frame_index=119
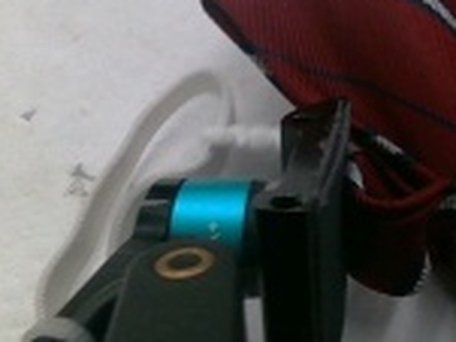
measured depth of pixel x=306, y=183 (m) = 0.073
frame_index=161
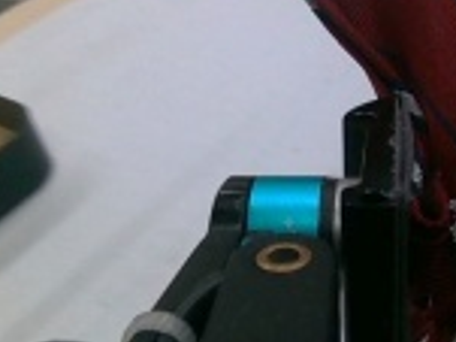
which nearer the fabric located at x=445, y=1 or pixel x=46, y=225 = fabric located at x=445, y=1
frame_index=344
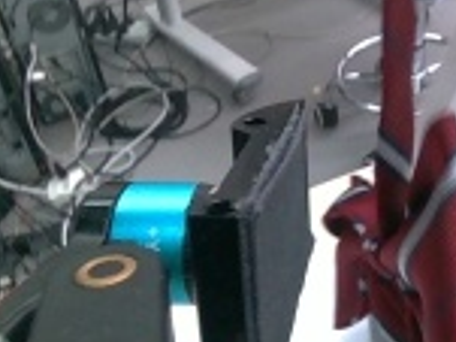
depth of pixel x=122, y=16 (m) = 1.956
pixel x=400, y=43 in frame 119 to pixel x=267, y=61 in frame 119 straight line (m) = 0.022
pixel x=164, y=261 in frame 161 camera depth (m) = 0.267
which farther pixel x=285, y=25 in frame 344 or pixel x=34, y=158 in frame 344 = pixel x=285, y=25 in frame 344
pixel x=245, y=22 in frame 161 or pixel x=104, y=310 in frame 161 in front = pixel x=104, y=310 in frame 161
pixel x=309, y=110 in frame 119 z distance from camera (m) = 0.097
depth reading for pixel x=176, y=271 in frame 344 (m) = 0.080
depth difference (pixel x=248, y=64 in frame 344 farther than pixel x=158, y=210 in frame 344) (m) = 1.508
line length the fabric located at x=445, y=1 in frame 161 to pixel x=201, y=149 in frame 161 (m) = 0.213
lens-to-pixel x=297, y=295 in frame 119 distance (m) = 0.070
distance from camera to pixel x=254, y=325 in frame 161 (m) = 0.062
